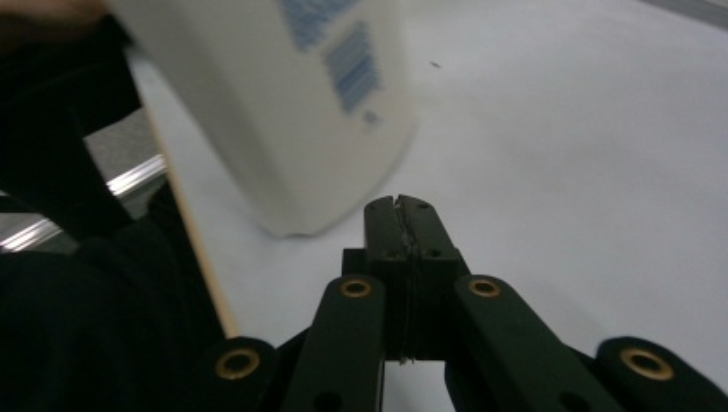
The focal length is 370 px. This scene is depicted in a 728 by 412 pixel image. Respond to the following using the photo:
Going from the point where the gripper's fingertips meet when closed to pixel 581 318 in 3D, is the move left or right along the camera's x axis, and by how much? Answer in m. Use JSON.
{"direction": "right", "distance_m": 0.069}

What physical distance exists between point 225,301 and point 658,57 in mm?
248

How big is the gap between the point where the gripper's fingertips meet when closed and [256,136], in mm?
54

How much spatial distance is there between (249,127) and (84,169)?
1.284ft

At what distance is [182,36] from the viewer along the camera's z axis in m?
0.10

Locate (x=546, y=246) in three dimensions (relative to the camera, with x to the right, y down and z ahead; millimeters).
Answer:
(74, 17, 150)

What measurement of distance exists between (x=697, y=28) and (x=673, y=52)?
0.075 feet

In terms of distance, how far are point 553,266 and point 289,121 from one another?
114 mm

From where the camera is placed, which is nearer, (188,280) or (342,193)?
(342,193)

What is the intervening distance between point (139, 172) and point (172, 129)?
3.884 feet

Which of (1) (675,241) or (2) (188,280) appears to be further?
(2) (188,280)

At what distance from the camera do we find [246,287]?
0.17m

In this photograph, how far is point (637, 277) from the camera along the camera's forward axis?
0.447 feet

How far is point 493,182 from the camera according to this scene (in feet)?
0.56

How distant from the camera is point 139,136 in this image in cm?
138.9

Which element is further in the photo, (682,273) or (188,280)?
(188,280)

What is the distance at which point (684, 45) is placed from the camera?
19.2cm

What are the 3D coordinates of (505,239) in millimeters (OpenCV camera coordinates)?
(59, 14, 155)

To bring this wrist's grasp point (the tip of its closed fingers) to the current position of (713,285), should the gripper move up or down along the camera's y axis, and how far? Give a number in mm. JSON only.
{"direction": "down", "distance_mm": 22}

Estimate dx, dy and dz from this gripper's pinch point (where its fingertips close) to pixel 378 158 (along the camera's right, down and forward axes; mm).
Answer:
(-2, -28, 59)

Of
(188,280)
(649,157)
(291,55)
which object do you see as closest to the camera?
(291,55)

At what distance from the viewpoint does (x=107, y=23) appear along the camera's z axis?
1.022ft

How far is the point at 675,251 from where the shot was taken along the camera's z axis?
0.453ft

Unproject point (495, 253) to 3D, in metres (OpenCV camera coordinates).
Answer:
(0.054, 0.020, 0.153)

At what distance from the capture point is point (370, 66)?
140mm

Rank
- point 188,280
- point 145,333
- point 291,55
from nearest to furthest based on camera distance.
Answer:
point 291,55 < point 145,333 < point 188,280

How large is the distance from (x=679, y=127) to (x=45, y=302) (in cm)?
34.7
